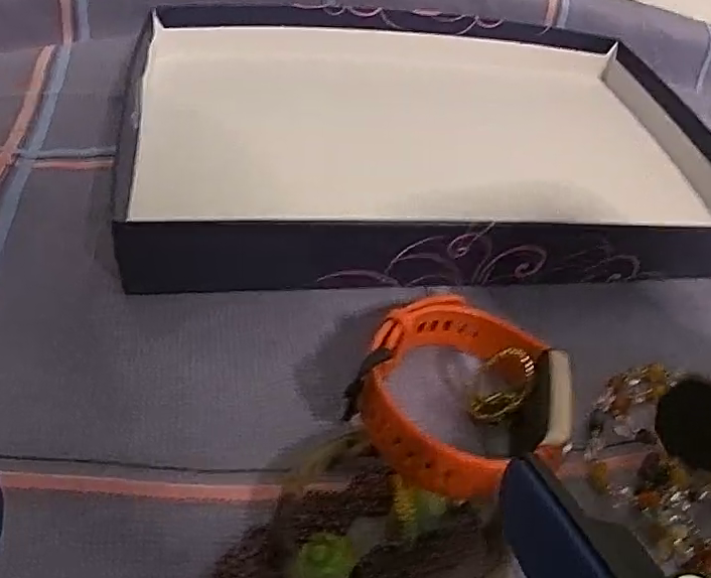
distance from the surface at [60, 512] to the surface at [356, 200], in cm? Reply in plain English. Answer: Around 16.3 cm.
distance from the surface at [704, 353] to the surface at [431, 157], in cm? Reply in plain English. Answer: Around 14.9 cm.
distance from the surface at [605, 51] to the surface at [561, 301], in cm? Reply in plain English. Answer: Around 23.3 cm.
Does the surface at [704, 353] or the surface at [431, 157] sit farther from the camera? Reply in plain English. Answer: Looks like the surface at [431, 157].
Distance of the surface at [561, 301] from the lens, in cm? Reply in plain English. Answer: 23.0 cm.
What's the depth of the surface at [476, 291] in this frame, in cm? Reply in plain English. Answer: It's 22.6 cm away.
